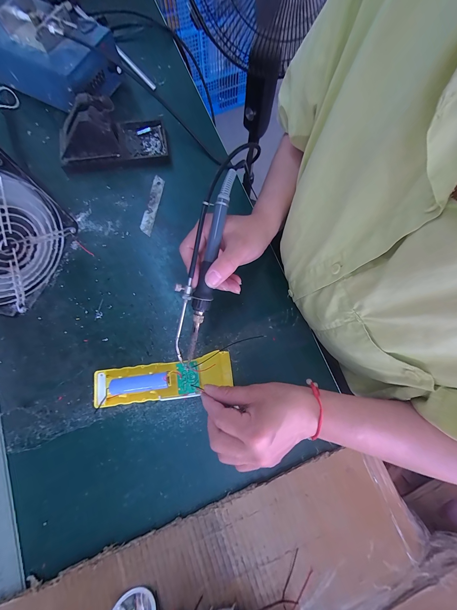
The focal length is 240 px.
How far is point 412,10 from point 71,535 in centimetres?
52.3

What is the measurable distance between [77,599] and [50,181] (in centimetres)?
50.6

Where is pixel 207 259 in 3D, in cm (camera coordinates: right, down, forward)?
(-2.2, -4.7, 24.5)

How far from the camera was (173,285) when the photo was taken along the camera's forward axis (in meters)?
0.329

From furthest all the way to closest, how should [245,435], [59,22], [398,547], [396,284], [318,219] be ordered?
1. [59,22]
2. [398,547]
3. [318,219]
4. [245,435]
5. [396,284]

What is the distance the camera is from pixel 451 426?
0.615 ft

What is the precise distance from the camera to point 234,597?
0.789 ft

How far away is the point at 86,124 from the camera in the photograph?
0.309 meters

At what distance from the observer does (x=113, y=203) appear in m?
0.355

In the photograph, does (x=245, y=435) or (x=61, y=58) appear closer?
(x=245, y=435)

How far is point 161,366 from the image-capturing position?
28.4 centimetres

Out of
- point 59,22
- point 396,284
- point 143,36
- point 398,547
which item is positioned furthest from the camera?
point 143,36

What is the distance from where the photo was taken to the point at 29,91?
0.376 meters

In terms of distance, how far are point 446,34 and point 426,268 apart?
0.411ft

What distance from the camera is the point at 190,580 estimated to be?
24.4 centimetres

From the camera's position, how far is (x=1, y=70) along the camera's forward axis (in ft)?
1.211

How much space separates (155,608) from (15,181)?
0.441 meters

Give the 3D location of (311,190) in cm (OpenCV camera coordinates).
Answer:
(8.3, -11.4, 23.6)

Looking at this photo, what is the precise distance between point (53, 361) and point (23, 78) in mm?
426

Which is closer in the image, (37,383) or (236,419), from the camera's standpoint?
(236,419)

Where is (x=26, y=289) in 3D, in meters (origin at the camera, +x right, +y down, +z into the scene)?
(-0.249, -0.019, 0.291)

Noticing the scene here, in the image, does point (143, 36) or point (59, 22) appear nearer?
point (59, 22)

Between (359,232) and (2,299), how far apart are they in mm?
380
